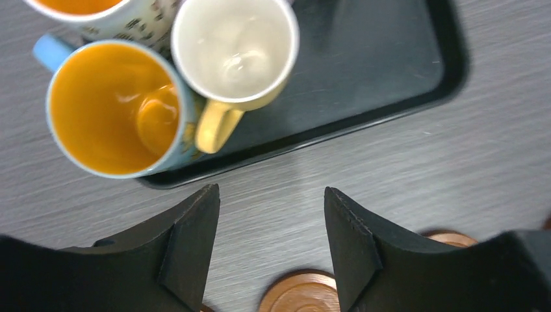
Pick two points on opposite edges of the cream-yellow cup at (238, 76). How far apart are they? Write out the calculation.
Actual size ≈ 6.7 cm
Edge pixels: (184, 76), (288, 76)
Apparent size = 288 − 184 = 104 px
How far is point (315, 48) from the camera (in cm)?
28.0
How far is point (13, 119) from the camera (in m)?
0.284
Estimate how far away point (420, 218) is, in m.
0.292
